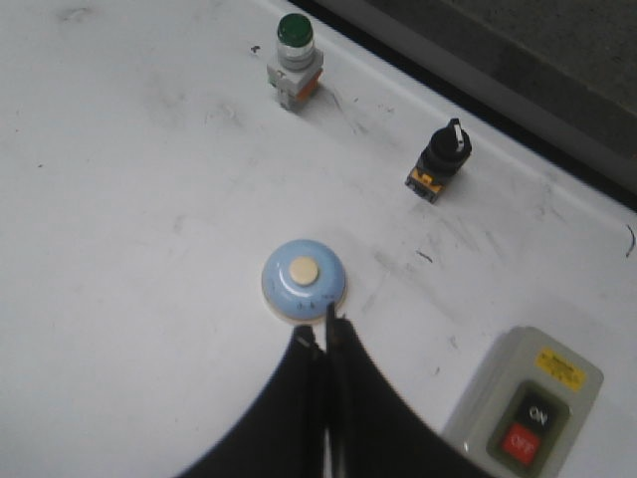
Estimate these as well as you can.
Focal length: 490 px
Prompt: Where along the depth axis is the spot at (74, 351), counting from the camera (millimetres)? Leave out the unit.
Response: 341

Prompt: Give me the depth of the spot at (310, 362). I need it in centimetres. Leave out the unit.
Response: 9.3

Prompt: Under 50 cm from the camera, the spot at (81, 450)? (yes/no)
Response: Yes

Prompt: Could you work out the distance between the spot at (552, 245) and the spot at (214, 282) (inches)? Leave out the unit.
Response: 10.3

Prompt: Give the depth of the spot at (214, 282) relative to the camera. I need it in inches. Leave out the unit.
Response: 14.3

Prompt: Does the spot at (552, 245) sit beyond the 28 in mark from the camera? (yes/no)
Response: No

